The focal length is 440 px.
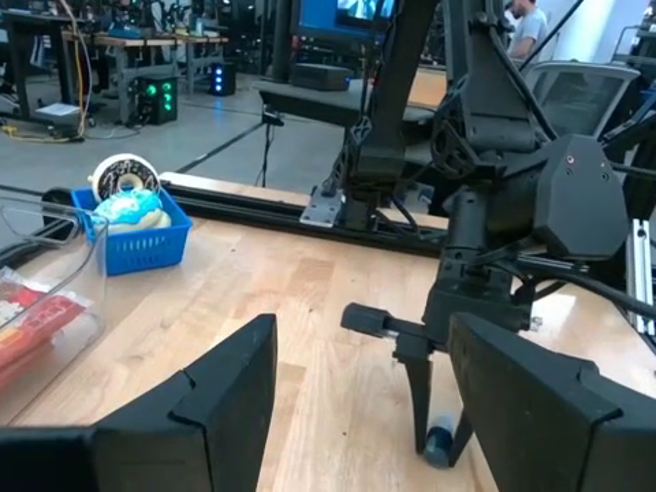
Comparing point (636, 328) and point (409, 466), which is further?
point (636, 328)

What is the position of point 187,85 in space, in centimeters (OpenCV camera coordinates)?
(-169.2, -193.6, 531.0)

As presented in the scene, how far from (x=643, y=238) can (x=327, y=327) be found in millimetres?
429

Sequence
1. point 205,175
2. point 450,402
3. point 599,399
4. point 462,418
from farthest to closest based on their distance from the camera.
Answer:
point 205,175, point 450,402, point 462,418, point 599,399

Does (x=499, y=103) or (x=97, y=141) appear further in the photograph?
(x=97, y=141)

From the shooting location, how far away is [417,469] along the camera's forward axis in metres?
0.317

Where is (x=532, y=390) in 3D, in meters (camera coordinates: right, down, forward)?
(0.033, 0.023, 0.071)

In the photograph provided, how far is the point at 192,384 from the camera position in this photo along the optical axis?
0.225ft

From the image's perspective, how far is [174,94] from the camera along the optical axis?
4501 mm

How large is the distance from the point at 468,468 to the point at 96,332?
1.092ft

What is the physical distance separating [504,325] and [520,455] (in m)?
0.228

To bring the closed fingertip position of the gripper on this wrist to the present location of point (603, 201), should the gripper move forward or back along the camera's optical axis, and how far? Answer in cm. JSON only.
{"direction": "forward", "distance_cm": 15.3}

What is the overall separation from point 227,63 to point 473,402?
5838mm

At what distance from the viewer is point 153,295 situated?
1.539 ft

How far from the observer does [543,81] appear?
144.2 centimetres

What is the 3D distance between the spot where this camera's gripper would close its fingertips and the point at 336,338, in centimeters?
34.0

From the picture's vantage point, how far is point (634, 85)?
1.581 metres

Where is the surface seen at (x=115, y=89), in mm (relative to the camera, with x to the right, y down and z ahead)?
(-2063, -1517, 4246)

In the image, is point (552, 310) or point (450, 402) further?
point (552, 310)

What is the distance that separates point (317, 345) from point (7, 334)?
0.256 m

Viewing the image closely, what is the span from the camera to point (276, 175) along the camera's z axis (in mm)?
3283

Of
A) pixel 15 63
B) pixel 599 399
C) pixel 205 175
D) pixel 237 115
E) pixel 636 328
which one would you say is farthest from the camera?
pixel 237 115

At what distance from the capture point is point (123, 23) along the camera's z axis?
13.675 feet

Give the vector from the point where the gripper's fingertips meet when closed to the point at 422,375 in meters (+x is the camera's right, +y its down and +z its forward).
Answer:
(0.062, 0.076, 0.218)

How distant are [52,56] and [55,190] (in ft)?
14.207

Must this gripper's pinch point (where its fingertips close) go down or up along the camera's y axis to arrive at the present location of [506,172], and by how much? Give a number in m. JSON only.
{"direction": "up", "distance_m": 0.070}

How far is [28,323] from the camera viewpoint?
0.344 metres
